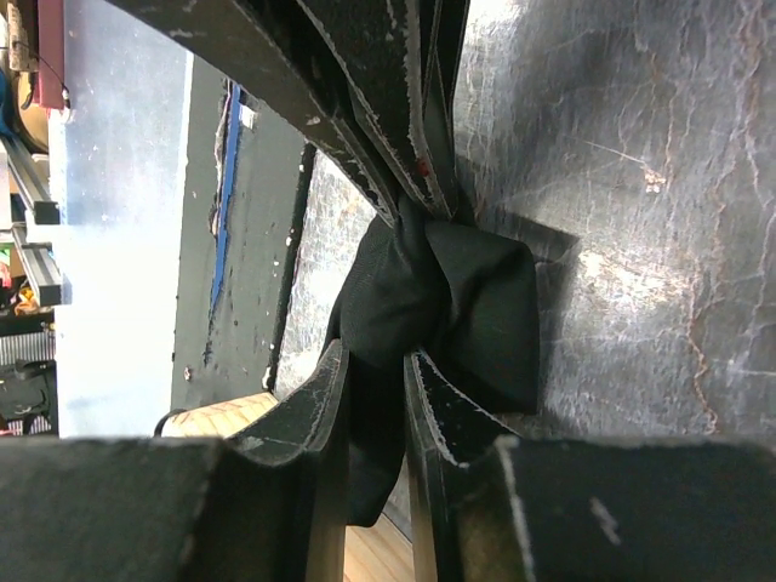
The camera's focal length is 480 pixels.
State the lateral offset of the fabric at pixel 445,287 with respect to the gripper tips. [mm] right: 18
I'd like the distance from the camera to the fabric at pixel 445,287. [mm] 126
